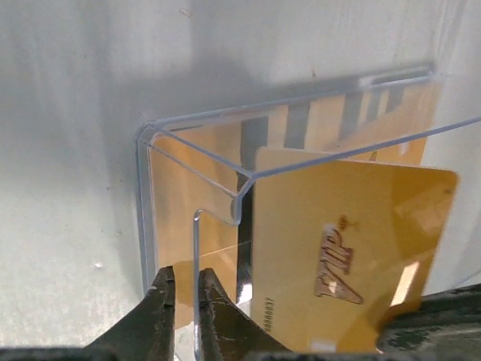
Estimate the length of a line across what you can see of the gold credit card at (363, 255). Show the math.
Physical size ≈ 5.6 cm
Endpoints: (252, 254), (432, 257)
Size in pixels = √((432 - 252)² + (257 - 254)²) = 180 px
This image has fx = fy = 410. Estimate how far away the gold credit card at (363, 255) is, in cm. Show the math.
Distance = focal length · physical size / size in pixels = 410 · 5.6 / 180 = 12.8 cm
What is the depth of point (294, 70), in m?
0.174
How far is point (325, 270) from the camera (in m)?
0.134
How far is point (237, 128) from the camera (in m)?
0.168
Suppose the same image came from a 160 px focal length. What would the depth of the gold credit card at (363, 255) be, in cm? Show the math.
Distance = focal length · physical size / size in pixels = 160 · 5.6 / 180 = 5.0 cm
